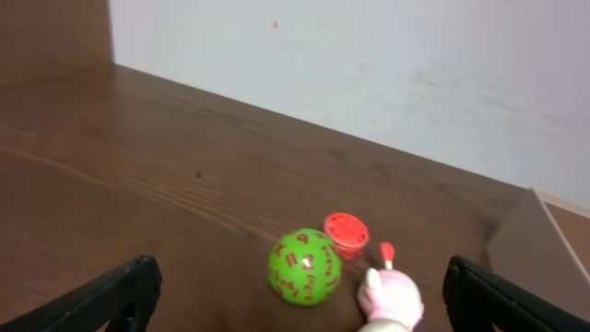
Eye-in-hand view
Q1. Say whether the spot at pixel x=29, y=126 is located less than 37 in from the camera that shot this. Answer yes or no.
A1. yes

Q2. When you look at this picture and think about how far things are from the camera, which would you say is nearer, the spot at pixel x=183, y=227 or the spot at pixel x=82, y=43? Reply in plain English.
A2. The spot at pixel x=183, y=227 is closer.

Q3. Tell me if the spot at pixel x=350, y=292 is nearer to the camera than 20 in. Answer yes or no.
A3. yes

Q4. Can you estimate how far the spot at pixel x=183, y=227 is from the spot at pixel x=29, y=126? Reply in plain English.
A4. About 11.3 in, straight-line.

Q5. How far does the spot at pixel x=272, y=238 lie from the point of view of this shot? Reply in plain English.
A5. Maybe 13.2 in.

Q6. Please report the distance between the lens and the spot at pixel x=81, y=75. Reply in plain English.
A6. Maybe 22.9 in.

Q7. Estimate depth: the spot at pixel x=6, y=201. Reply in plain English.
A7. I'd say 11.7 in.

